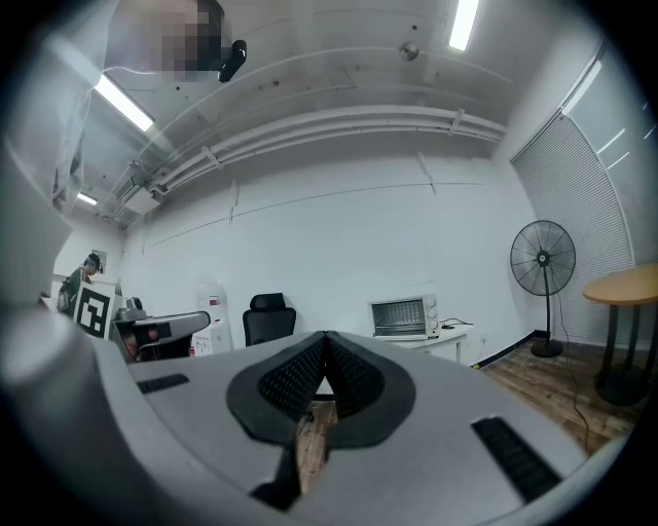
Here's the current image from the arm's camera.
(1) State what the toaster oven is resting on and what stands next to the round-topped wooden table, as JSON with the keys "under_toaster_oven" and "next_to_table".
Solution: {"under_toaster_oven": "white cabinet", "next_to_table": "black standing fan"}
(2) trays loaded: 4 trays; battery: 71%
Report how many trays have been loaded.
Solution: 4 trays have been loaded.
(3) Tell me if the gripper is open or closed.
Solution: The gripper's fingers look closed or nearly closed at the tips, with nothing clearly held between them.
(4) Tell me whether point [286, 161] is closer to the camera than the toaster oven seen at [401, 316].
Solution: No
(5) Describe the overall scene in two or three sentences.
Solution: This is a wide fisheye view of a white-walled indoor room with pipes and strip lights along the ceiling. A grey gripper with black fingers fills the lower part of the view, and furniture and equipment stand along the far wall. A person is in the background on the left, and part of another person shows at the top.
